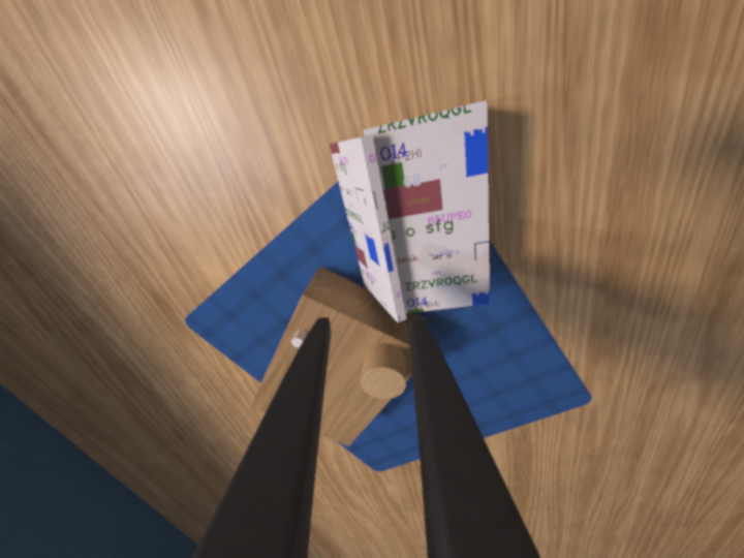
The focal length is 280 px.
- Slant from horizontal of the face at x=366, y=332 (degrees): 2
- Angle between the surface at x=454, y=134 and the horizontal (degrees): 0
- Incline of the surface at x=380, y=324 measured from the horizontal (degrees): 89
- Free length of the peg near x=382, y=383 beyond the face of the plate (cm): 2.8
